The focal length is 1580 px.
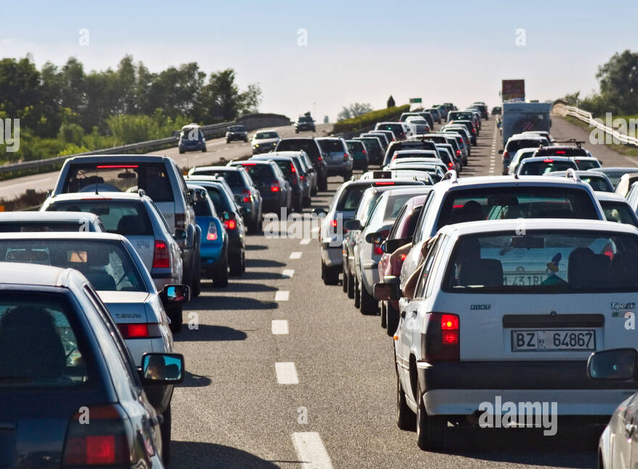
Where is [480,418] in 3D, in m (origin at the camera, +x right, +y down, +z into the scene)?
(0.99, 1.13, 9.68)

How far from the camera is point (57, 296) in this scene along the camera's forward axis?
5.86 m

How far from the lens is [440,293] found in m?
9.83

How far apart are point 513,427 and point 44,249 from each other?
3.37 m

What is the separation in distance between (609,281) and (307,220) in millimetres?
33106

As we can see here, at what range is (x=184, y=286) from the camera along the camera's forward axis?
13218mm

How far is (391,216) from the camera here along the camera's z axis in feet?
63.3

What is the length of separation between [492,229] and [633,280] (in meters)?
0.95

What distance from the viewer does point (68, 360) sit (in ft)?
20.2

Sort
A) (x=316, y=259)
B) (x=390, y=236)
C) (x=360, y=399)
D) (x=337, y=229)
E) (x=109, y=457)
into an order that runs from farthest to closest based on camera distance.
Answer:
(x=316, y=259), (x=337, y=229), (x=390, y=236), (x=360, y=399), (x=109, y=457)

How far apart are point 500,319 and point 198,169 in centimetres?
2447

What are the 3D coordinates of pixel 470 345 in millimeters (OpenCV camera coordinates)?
(931, 685, 9703)

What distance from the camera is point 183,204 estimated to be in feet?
65.8

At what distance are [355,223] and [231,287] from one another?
468cm

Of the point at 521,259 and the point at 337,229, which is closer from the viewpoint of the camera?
the point at 521,259

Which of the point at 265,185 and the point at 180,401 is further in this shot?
the point at 265,185

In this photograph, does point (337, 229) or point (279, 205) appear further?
point (279, 205)

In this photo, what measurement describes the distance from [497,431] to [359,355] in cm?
455

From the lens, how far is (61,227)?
13138mm

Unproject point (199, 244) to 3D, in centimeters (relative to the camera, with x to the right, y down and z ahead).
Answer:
(-169, 14, 2236)

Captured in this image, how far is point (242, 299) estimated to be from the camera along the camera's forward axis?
2184cm

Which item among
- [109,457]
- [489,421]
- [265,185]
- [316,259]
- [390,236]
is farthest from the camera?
[265,185]

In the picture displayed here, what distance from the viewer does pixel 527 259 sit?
426 inches
